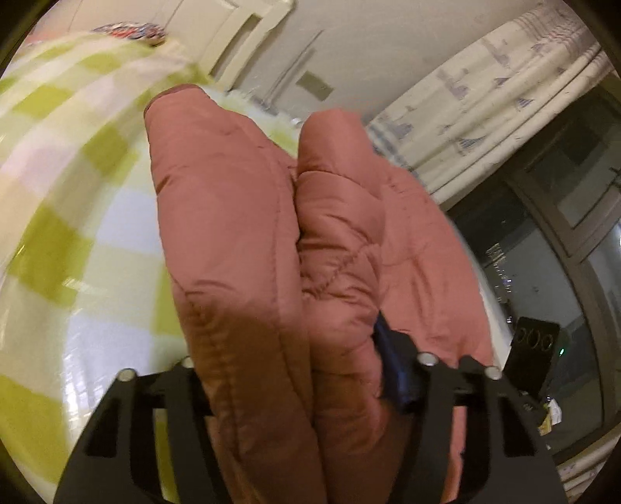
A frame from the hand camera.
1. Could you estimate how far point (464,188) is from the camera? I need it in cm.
about 70.4 cm
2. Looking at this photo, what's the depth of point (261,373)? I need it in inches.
about 2.7 in
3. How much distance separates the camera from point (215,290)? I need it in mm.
about 70 mm
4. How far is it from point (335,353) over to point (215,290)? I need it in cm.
about 4.8 cm
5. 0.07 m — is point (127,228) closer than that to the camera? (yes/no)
no
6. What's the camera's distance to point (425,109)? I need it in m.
about 0.850 m
